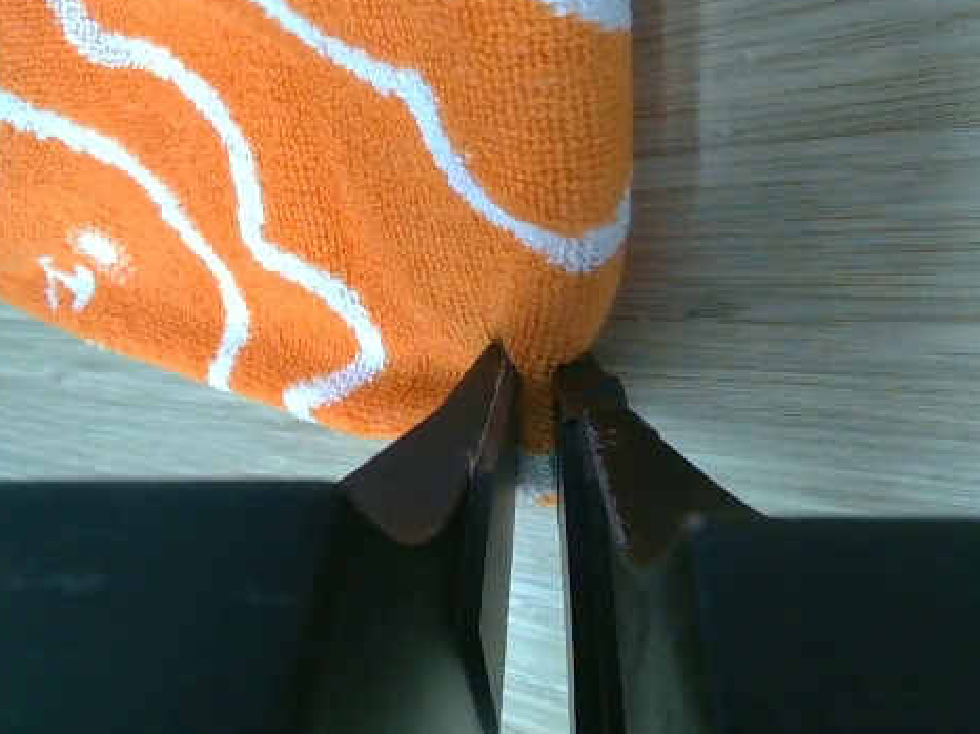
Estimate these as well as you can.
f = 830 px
### do i go right to grab the cloth at (251,51)? Write 1 for yes and 0 for no.
0

### Depth estimate for the cloth at (251,51), please. Give it in cm.
14.0

